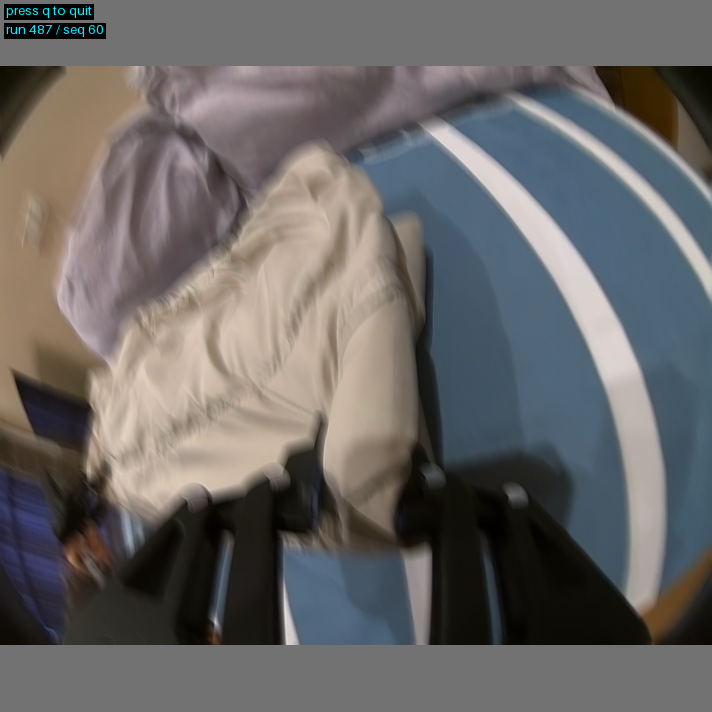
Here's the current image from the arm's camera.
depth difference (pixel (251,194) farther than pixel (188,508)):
26 centimetres
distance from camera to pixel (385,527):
7 centimetres
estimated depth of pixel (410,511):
7 centimetres
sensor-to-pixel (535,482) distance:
9 centimetres
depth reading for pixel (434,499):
7 centimetres
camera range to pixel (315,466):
8 centimetres
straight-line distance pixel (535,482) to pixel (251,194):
43 centimetres
